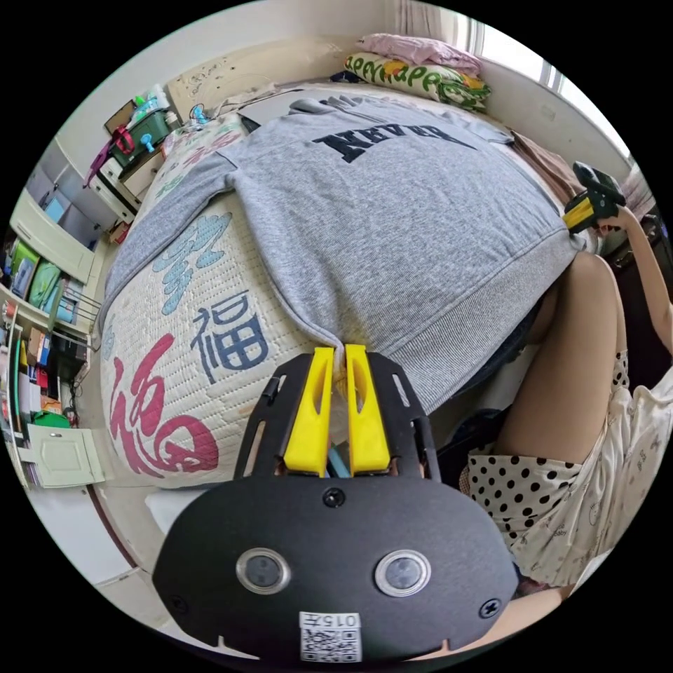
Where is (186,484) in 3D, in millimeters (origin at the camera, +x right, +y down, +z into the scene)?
(-284, 262, 242)

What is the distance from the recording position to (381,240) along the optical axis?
22.7cm

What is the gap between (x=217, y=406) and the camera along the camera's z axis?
206 mm

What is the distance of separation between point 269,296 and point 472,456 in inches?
22.22

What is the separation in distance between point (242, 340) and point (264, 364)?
0.134ft

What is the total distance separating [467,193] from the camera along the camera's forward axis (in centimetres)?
24.4

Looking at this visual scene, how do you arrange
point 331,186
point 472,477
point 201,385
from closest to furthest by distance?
point 201,385 → point 331,186 → point 472,477

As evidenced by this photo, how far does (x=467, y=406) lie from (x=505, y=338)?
2.366 ft

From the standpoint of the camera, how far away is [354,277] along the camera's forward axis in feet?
0.717

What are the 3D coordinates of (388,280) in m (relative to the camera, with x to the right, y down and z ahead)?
(0.058, -0.072, 0.216)

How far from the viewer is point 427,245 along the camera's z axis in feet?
0.725

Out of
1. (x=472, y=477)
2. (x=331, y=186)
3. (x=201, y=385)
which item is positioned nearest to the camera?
(x=201, y=385)

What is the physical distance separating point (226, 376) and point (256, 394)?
0.140 feet

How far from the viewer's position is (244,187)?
0.264 m

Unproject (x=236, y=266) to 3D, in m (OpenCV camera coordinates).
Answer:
(-0.150, -0.114, 0.255)

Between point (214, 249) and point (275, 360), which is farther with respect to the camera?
point (214, 249)

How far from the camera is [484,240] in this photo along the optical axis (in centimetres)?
21.9

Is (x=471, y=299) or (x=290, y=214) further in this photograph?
(x=290, y=214)

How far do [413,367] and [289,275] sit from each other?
181 millimetres

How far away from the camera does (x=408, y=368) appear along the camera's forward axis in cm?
21.0

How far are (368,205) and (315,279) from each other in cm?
14.3

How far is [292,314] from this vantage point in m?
0.213

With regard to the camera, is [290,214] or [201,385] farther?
[290,214]
